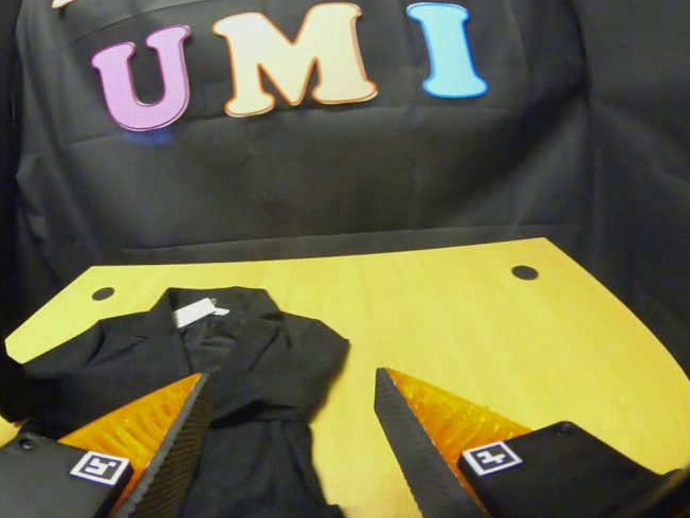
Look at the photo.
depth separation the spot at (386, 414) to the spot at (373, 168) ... 673 mm
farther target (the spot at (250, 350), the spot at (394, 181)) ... the spot at (394, 181)
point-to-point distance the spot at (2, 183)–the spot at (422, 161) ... 1184 mm
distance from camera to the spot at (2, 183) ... 619 mm
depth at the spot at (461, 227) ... 885 mm
